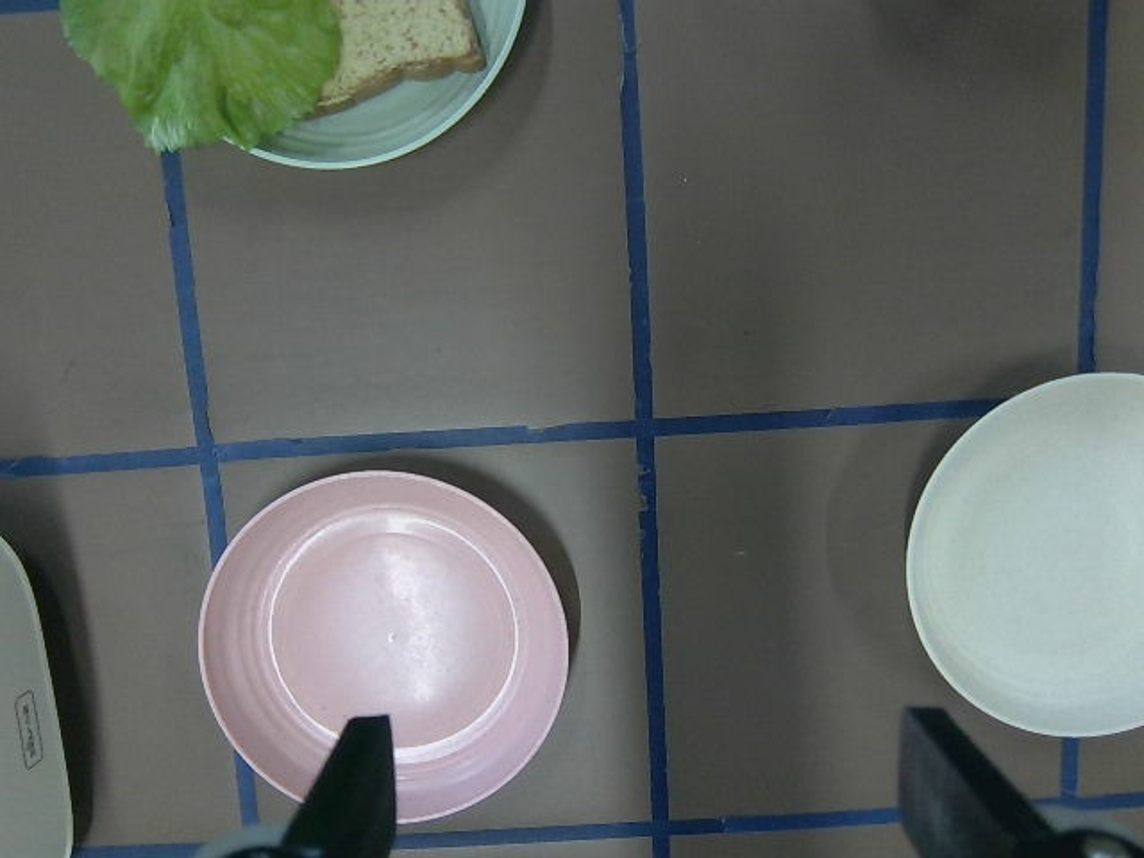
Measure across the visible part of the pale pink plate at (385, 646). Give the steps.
Real span ~ 20.4 cm
Opposite edges: (204, 601), (564, 685)
Span in the image = sqrt((564 - 204)**2 + (685 - 601)**2) = 370 px
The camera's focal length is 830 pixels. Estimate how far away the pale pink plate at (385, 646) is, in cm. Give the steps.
Distance from the camera = focal length * real span / span in the image = 830 * 20.4 / 370 = 45.8 cm
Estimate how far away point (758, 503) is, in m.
0.468
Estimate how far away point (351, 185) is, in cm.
44.4
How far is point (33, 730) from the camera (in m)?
0.449
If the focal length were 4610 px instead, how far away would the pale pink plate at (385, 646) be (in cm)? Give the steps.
Distance from the camera = focal length * real span / span in the image = 4610 * 20.4 / 370 = 254.2 cm
